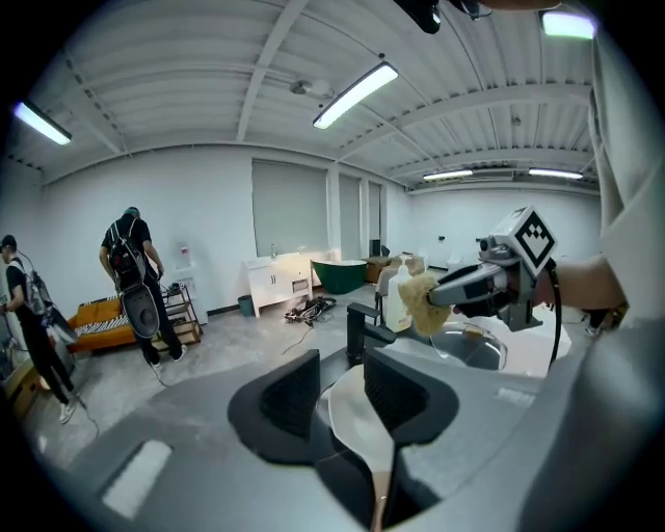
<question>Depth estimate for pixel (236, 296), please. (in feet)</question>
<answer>7.7</answer>
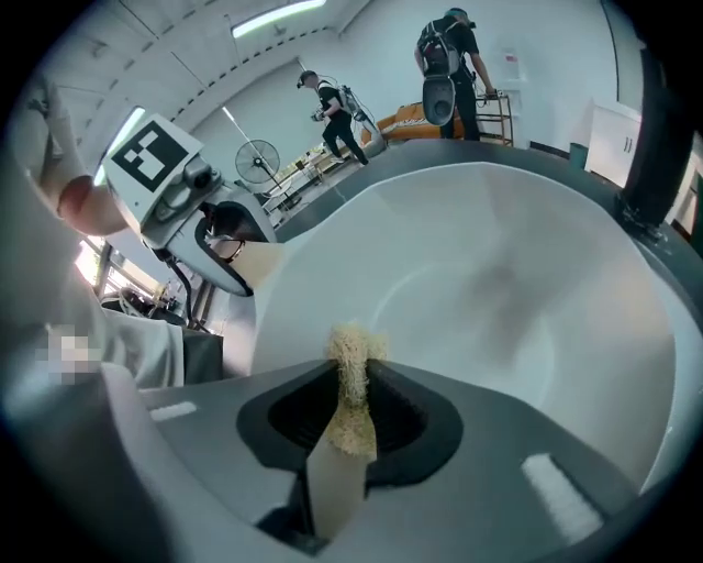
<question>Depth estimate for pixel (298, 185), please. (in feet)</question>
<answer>10.7</answer>
